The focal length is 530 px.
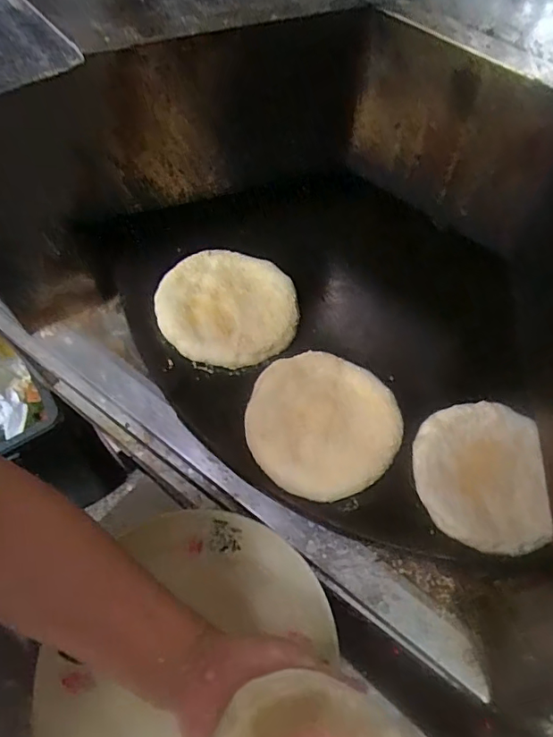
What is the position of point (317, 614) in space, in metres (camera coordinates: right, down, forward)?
(0.039, 0.231, 0.507)

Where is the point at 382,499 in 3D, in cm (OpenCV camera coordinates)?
(9.5, 11.7, 47.9)

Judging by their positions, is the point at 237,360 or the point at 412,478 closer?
the point at 412,478

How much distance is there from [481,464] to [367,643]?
0.926 feet

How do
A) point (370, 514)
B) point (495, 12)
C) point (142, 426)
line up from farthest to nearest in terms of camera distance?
1. point (495, 12)
2. point (142, 426)
3. point (370, 514)

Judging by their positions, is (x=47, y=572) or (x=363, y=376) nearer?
(x=47, y=572)

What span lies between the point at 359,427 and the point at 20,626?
0.298 metres

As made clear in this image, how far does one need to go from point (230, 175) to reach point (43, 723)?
54.1cm

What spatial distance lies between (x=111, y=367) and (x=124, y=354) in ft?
0.080

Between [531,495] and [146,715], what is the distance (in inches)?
14.99

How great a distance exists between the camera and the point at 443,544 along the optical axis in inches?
18.57

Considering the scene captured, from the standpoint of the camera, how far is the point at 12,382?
1133mm

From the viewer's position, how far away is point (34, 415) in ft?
3.675

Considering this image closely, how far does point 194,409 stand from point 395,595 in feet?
0.849

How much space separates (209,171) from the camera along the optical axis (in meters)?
0.558

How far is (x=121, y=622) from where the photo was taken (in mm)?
353

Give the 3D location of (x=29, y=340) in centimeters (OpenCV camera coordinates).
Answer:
(-29.4, -3.4, 64.6)

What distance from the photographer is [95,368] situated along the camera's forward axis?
1.967 feet

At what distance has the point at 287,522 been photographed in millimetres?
530

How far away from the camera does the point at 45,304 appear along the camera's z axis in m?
0.602

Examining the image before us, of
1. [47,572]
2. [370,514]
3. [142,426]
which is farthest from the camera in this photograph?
[142,426]

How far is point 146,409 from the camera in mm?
588

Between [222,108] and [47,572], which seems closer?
[47,572]
